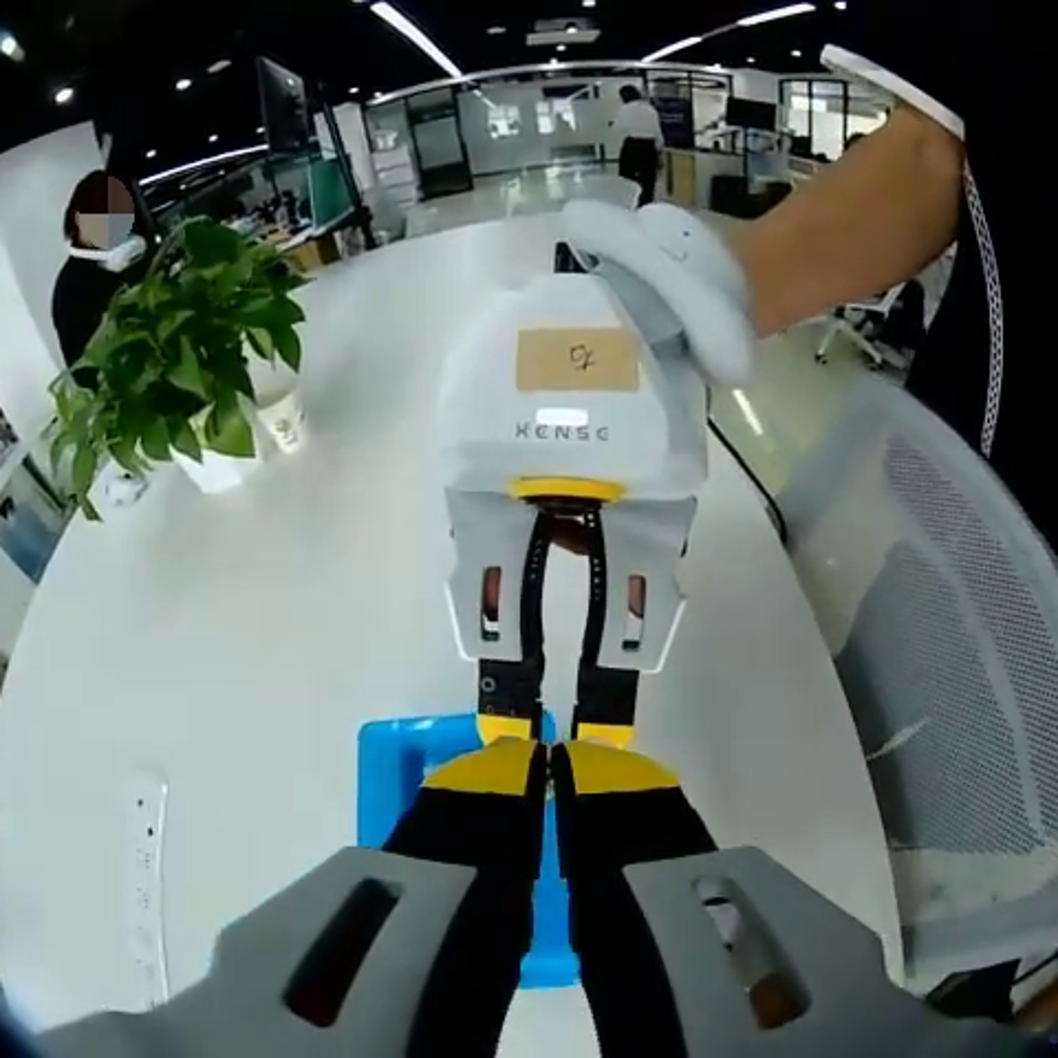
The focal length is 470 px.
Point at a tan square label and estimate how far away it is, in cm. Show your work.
Pixel: (560, 358)
Endpoints: (516, 360), (638, 360)
Size in the image = 638 - 516 = 122 px
Physical size: about 2.6 cm
Distance = focal length * physical size / size in the image = 470 * 2.6 / 122 = 10.0 cm
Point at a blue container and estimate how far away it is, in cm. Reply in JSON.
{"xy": [397, 750], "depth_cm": 27.7}
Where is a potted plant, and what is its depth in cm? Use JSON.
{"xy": [157, 391], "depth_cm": 35.4}
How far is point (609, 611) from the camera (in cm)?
15.8
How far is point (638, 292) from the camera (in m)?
0.098
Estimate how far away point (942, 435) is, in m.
0.235
